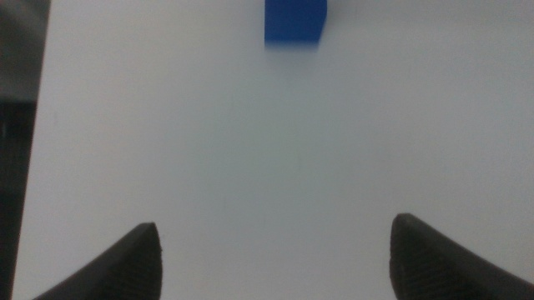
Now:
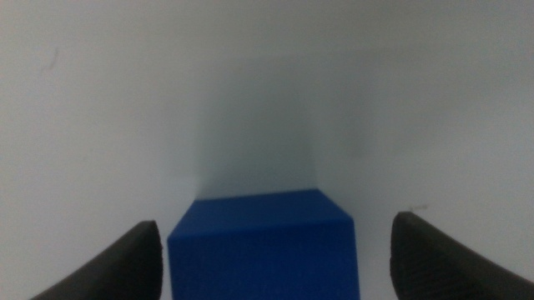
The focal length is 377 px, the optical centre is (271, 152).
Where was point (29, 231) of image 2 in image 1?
[193, 17]
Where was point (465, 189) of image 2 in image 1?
[380, 20]
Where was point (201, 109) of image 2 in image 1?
out of view
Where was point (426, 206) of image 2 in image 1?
[362, 25]
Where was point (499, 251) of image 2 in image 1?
[394, 46]
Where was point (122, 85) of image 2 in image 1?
out of view
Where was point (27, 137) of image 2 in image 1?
out of view
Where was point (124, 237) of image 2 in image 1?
on the gripper
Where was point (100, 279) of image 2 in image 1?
on the gripper
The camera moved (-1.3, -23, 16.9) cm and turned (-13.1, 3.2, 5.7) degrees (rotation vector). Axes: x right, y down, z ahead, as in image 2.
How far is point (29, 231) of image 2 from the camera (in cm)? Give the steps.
Match in image 1: (193, 17)
Lens distortion: small
With the camera's turn undone = (193, 17) rotated by (13.1, -3.2, -5.7) degrees = (141, -83)
Shift in y = -83 - 231 = -314 px
Pixels from centre = -83 - 152 = -235 px
Depth = (focal length * move down - pixels from centre * move ahead) / shift = (377 * (-23) - (-235) * 16.9) / (-314) = (-8671 - (-3971.5)) / (-314) = -4699.5 / (-314) = 15.0 cm
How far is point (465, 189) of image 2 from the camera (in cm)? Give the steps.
Match in image 1: (380, 20)
Lens distortion: small
With the camera's turn undone = (380, 20) rotated by (13.1, -3.2, -5.7) degrees = (350, -95)
Shift in y = -95 - 189 = -284 px
Pixels from centre = -95 - 152 = -247 px
Depth = (focal length * move down - pixels from centre * move ahead) / shift = (377 * (-23) - (-247) * 16.9) / (-284) = (-8671 - (-4174.3)) / (-284) = -4496.7 / (-284) = 15.8 cm
